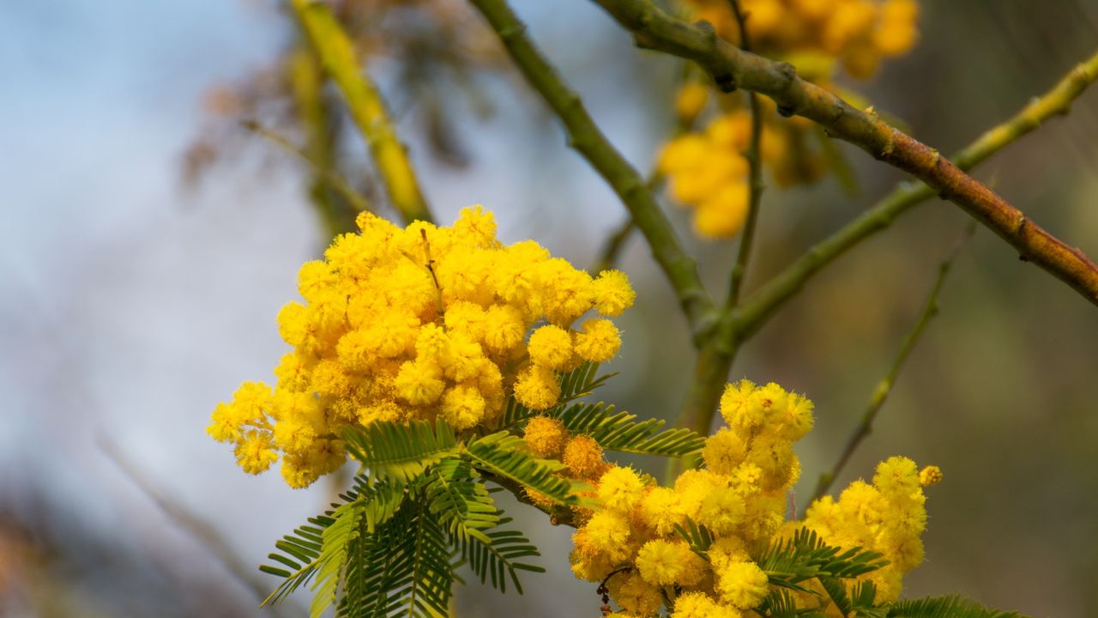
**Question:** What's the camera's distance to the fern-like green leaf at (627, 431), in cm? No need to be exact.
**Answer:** 27 centimetres

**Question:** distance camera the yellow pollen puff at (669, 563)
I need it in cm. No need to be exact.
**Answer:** 25 centimetres

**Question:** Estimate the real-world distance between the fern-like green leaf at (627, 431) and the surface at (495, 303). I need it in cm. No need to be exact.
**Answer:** 3 centimetres

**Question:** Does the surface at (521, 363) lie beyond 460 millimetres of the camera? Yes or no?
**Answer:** no

